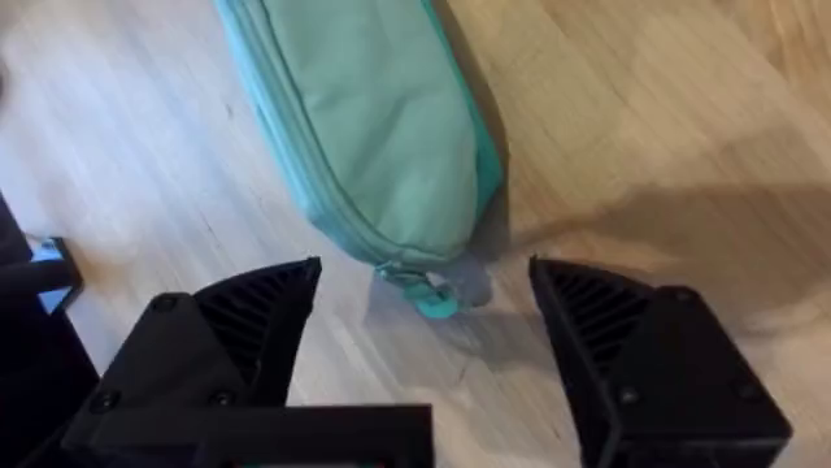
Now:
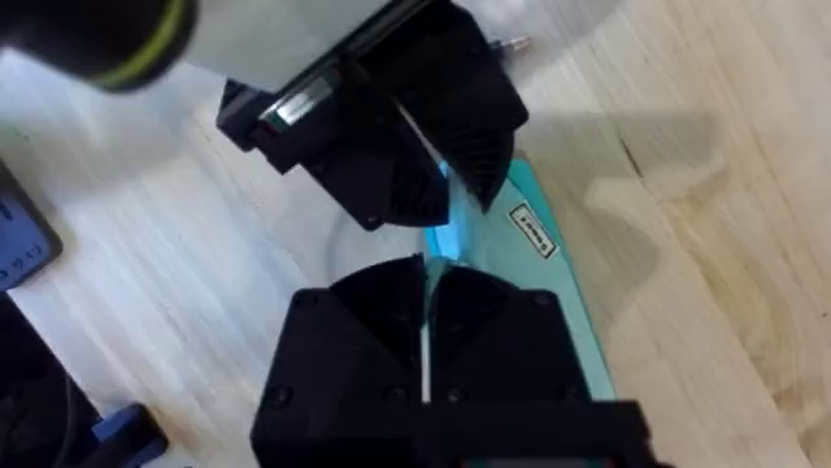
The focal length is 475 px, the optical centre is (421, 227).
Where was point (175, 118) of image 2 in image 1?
out of view
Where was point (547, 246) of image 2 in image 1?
out of view
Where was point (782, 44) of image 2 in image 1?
out of view
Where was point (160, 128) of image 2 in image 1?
out of view
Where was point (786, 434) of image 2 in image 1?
[810, 123]
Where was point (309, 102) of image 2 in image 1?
out of view
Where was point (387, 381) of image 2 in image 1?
on the gripper
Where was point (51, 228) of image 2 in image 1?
out of view
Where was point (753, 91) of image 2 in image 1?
out of view
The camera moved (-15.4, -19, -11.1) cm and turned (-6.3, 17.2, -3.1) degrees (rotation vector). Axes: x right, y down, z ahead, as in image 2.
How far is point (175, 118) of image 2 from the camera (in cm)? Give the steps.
In image 1: out of view, so can't triangulate
Estimated depth: about 32.7 cm
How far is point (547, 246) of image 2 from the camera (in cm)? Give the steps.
In image 1: out of view, so can't triangulate
Estimated depth: about 27.0 cm
